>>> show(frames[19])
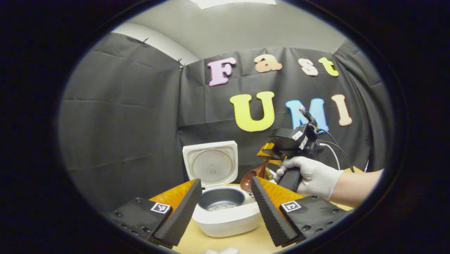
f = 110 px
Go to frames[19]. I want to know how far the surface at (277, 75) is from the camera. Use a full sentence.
Looking through the camera, the surface at (277, 75) is about 81.2 centimetres away.

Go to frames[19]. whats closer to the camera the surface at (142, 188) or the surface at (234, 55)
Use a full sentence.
Between the surface at (142, 188) and the surface at (234, 55), the one more in the foreground is the surface at (142, 188).

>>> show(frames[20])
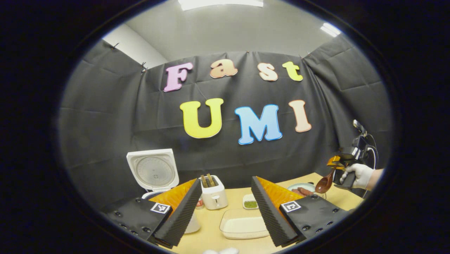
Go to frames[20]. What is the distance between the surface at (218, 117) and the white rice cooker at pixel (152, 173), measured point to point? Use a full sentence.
The real-world distance between the surface at (218, 117) and the white rice cooker at pixel (152, 173) is approximately 63.6 centimetres.

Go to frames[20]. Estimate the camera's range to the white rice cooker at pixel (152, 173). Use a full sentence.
The camera's distance to the white rice cooker at pixel (152, 173) comes out to 46.0 centimetres.

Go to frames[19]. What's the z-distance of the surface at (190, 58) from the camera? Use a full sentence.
The depth of the surface at (190, 58) is 211.2 centimetres.

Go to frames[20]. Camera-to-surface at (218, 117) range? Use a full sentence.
The distance between the lens and the surface at (218, 117) is 86.8 centimetres.

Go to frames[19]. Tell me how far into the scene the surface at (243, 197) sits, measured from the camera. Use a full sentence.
From where the picture was taken, the surface at (243, 197) is about 41.4 centimetres away.

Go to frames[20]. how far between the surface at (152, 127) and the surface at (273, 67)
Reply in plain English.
Straight-line distance, the surface at (152, 127) to the surface at (273, 67): 132.6 centimetres.

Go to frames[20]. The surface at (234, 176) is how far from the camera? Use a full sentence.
Relative to the camera, the surface at (234, 176) sits at a depth of 81.3 centimetres.

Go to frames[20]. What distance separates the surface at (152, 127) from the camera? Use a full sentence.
The camera sees the surface at (152, 127) at a depth of 84.3 centimetres.

